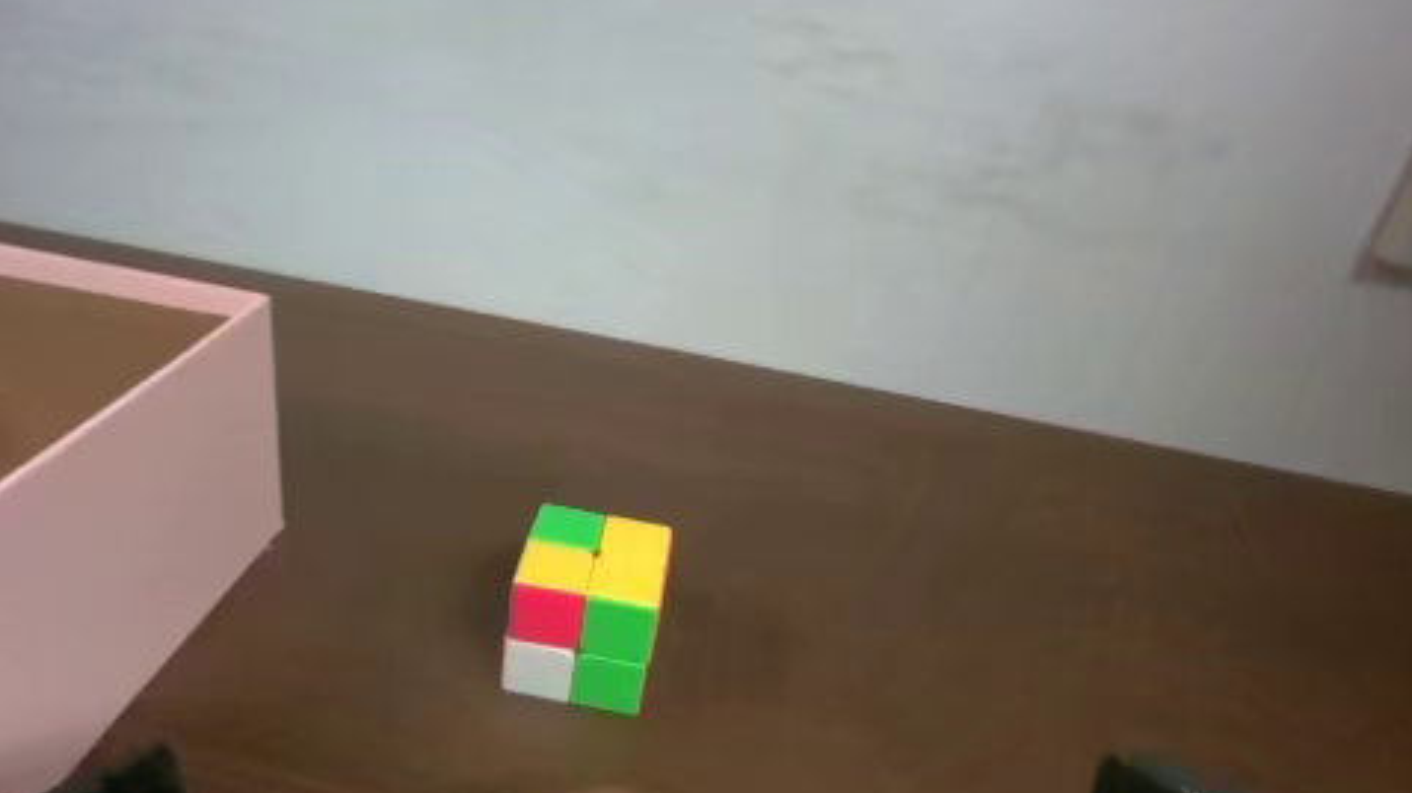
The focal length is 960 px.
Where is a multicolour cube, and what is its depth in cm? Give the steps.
Pixel: (590, 575)
Edge pixels: (568, 700), (602, 517)
Size in the image = sqrt((602 - 568)^2 + (700 - 517)^2) = 186 px
Real size: about 6.6 cm
Depth = focal length * real size / size in the image = 960 * 6.6 / 186 = 34.1 cm
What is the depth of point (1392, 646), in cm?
45.4
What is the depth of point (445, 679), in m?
0.344
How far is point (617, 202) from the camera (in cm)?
59.2
